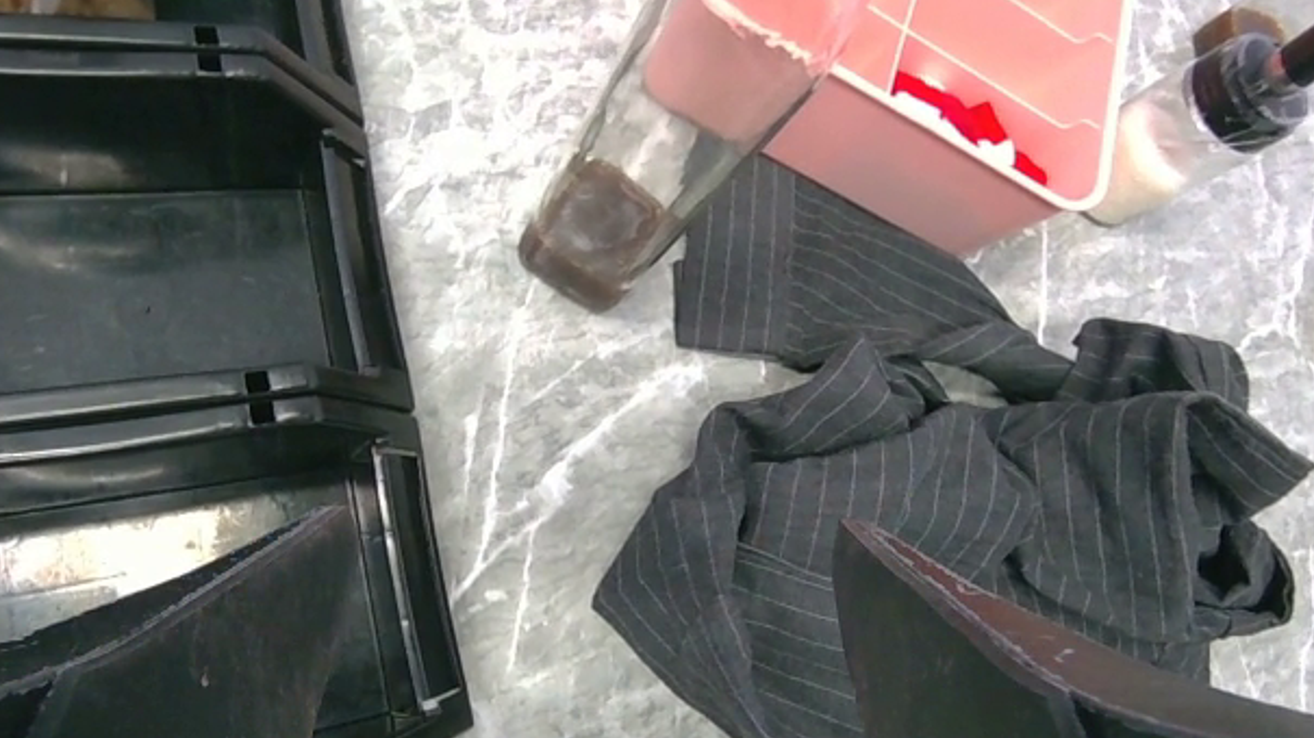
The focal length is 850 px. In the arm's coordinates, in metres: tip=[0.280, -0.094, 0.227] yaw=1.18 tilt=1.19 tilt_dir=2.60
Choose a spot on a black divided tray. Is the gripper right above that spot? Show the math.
Black divided tray: pixel (61, 515)
Going straight down, the gripper lands at: (441, 607)
Offset right in the image ≈ -0.133 m
Offset up in the image ≈ 0.029 m
Image right, in the arm's axes = (cos(yaw), sin(yaw)) = (cos(1.18), sin(1.18)) = (0.381, 0.925)
Image up, in the arm's axes = (-sin(yaw), cos(yaw)) = (-0.925, 0.381)
Move = offset right · image right + offset up · image up = -0.133 · (0.381, 0.925) + 0.029 · (-0.925, 0.381) = (-0.077, -0.112) m
Goal = tip + move = (0.280, -0.094) + (-0.077, -0.112) = (0.203, -0.206) m
Distance to move = √((-0.077)² + (-0.112)²) = 0.136 m
Lined up (within 0.02 m)? 0.136 ≥ 0.02, so no
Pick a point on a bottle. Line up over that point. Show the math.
Bottle: pixel (748, 20)
Going straight down, the gripper lands at: (441, 607)
Offset right in the image ≈ 0.046 m
Offset up in the image ≈ 0.142 m
Image right, in the arm's axes = (cos(yaw), sin(yaw)) = (cos(1.18), sin(1.18)) = (0.381, 0.925)
Image up, in the arm's axes = (-sin(yaw), cos(yaw)) = (-0.925, 0.381)
Move = offset right · image right + offset up · image up = 0.046 · (0.381, 0.925) + 0.142 · (-0.925, 0.381) = (-0.114, 0.097) m
Goal = tip + move = (0.280, -0.094) + (-0.114, 0.097) = (0.166, 0.003) m
Distance to move = √((-0.114)² + 0.097²) = 0.150 m
Lined up before the move (within 0.02 m)? 0.150 ≥ 0.02, so no
